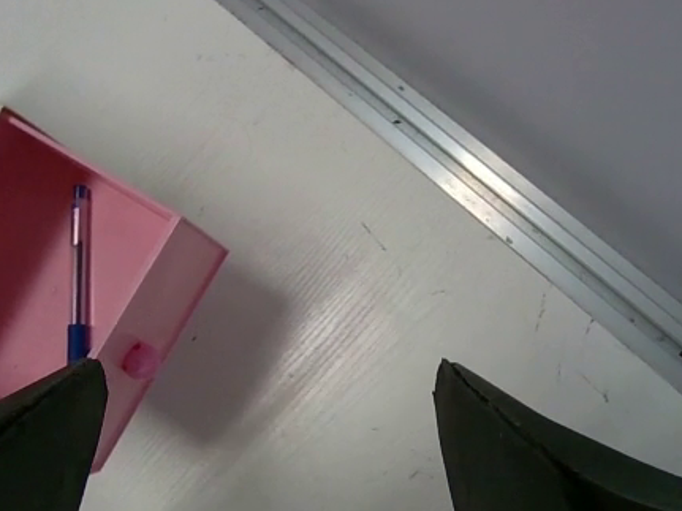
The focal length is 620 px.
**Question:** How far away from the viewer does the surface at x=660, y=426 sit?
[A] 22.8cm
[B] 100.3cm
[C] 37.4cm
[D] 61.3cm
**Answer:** C

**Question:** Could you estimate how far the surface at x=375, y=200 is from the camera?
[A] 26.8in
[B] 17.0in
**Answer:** B

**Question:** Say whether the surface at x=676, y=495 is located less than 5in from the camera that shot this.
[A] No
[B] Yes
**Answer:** B

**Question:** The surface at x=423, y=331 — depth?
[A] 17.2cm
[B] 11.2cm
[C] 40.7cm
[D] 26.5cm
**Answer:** C

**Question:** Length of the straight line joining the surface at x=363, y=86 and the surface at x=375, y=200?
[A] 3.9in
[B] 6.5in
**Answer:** A

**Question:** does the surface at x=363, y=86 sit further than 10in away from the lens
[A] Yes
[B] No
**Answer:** A

